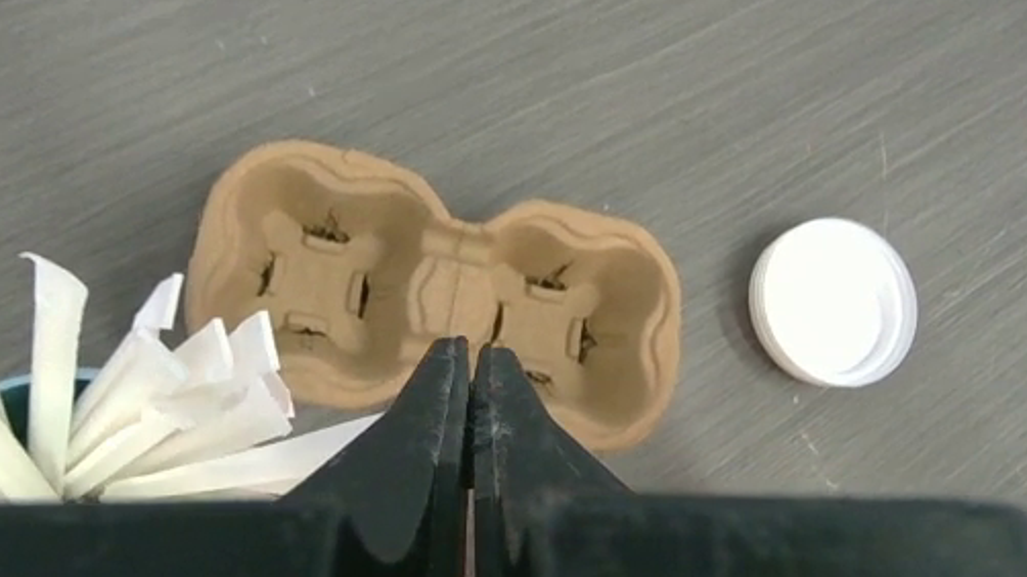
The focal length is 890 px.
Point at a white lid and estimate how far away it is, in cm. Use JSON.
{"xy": [829, 291], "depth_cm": 48.9}
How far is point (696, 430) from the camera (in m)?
0.478
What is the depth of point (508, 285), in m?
0.423
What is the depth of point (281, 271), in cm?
39.4
